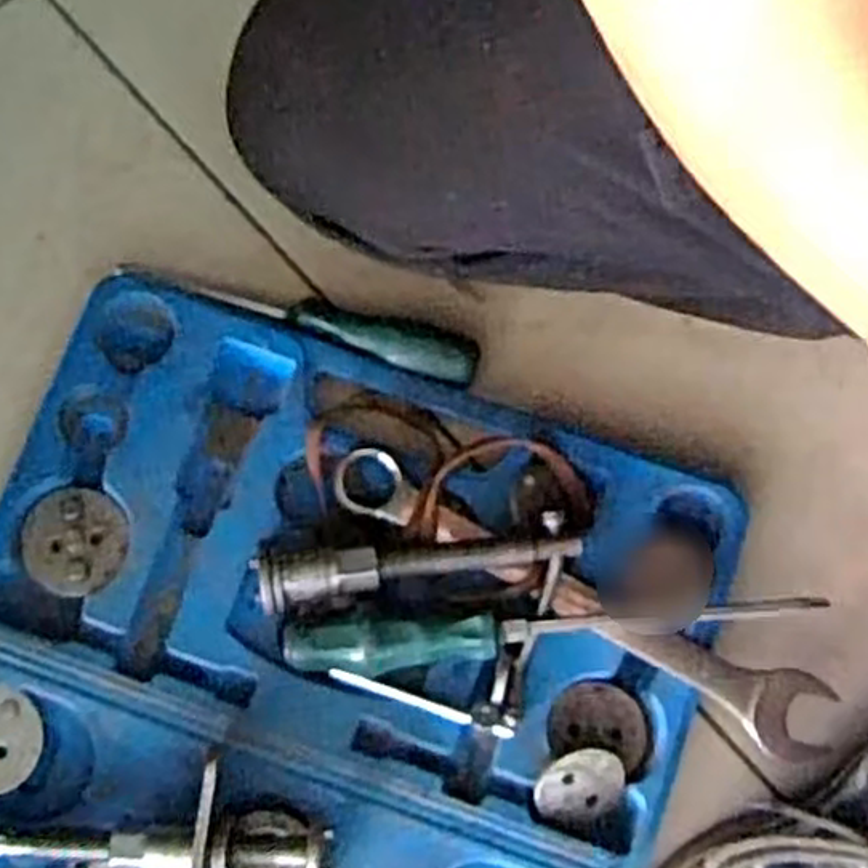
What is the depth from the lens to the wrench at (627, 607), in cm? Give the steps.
Edges: (401, 480), (822, 773)
Physical size across the view ≈ 24.0 cm
Apparent size = sqrt((822 - 401)^2 + (773 - 480)^2) = 513 px
Focal length ≈ 1100 px
Depth = focal length * physical size / apparent size = 1100 * 24.0 / 513 = 51.5 cm
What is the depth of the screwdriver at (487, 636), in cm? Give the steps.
Edges: (286, 626), (826, 609)
Physical size across the view ≈ 25.0 cm
Apparent size = sqrt((826 - 286)^2 + (626 - 609)^2) = 540 px
Depth = focal length * physical size / apparent size = 1100 * 25.0 / 540 = 50.9 cm
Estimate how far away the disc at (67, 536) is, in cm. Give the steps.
Edges: (72, 485), (72, 601)
Physical size across the view ≈ 5.6 cm
Apparent size = 601 - 485 = 116 px
Depth = focal length * physical size / apparent size = 1100 * 5.6 / 116 = 53.1 cm
